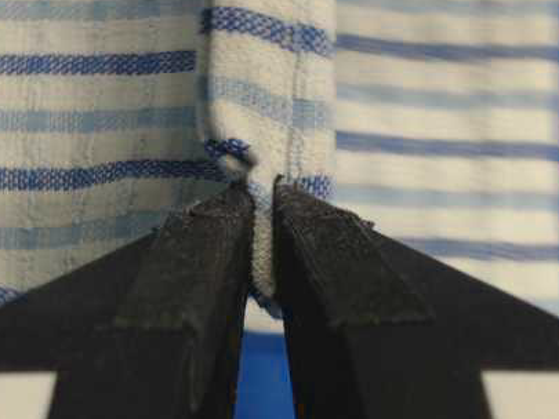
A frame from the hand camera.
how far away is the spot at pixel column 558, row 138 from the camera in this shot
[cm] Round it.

23

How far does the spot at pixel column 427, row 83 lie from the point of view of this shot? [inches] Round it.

9

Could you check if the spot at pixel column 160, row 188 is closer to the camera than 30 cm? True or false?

True

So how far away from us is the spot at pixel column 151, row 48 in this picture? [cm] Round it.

20

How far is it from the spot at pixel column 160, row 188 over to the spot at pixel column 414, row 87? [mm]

71

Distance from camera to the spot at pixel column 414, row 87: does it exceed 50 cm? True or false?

False

